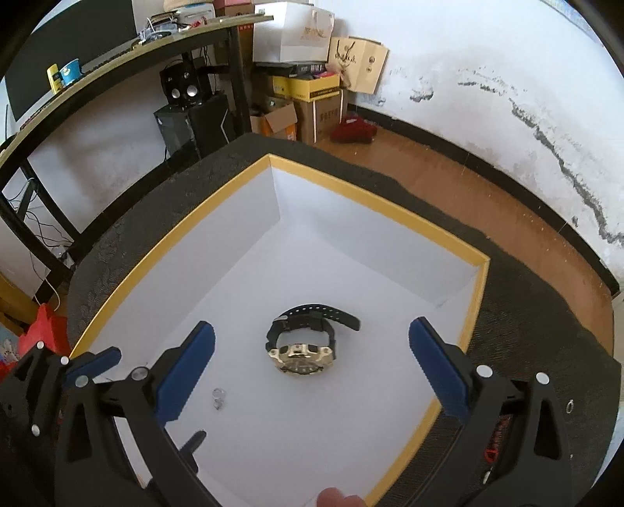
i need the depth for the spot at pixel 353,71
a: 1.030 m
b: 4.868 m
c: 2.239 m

a: 1.030 m

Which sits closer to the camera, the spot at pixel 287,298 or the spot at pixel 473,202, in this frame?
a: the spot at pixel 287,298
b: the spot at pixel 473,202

a: the spot at pixel 287,298

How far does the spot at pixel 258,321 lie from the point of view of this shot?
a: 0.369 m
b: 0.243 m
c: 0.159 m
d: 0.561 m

b: 0.243 m

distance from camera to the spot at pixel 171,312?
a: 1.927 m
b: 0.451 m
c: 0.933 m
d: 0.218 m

d: 0.218 m

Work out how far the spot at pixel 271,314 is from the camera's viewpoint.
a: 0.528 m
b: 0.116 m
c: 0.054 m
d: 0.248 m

d: 0.248 m

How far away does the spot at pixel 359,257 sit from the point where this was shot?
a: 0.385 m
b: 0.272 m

b: 0.272 m

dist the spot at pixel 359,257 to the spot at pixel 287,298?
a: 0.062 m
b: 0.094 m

b: 0.094 m

